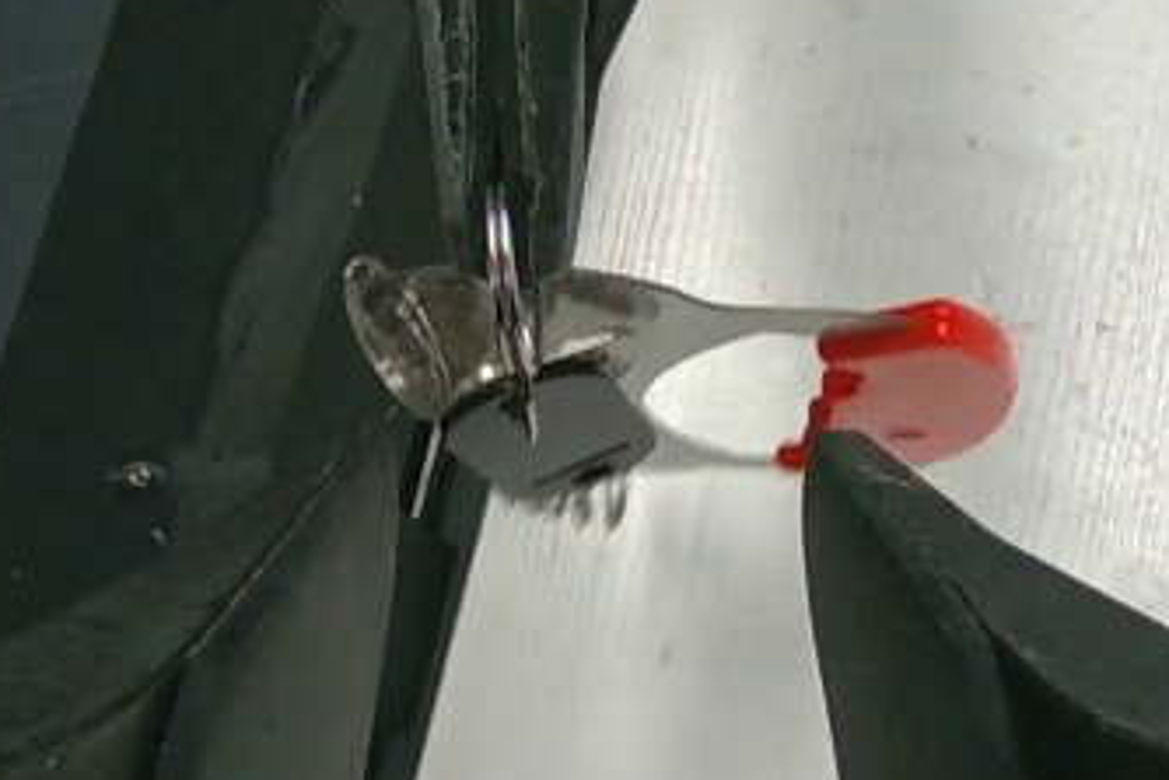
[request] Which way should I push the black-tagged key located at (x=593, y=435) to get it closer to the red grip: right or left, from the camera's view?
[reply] right
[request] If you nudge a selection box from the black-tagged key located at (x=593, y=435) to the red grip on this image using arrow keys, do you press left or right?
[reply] right
